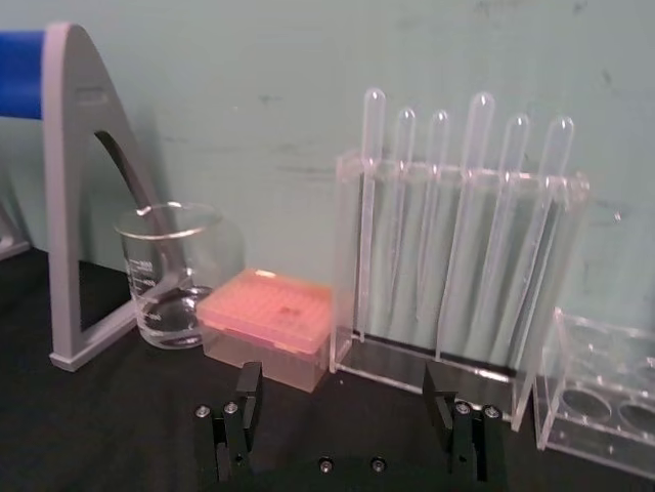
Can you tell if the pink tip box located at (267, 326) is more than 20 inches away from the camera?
no

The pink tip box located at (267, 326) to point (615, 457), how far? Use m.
~0.262 metres

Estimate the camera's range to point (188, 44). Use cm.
~36.3 centimetres

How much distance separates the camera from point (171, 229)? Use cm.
~39.7 centimetres

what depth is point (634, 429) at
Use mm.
~265 millimetres

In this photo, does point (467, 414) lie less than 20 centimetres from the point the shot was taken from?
yes

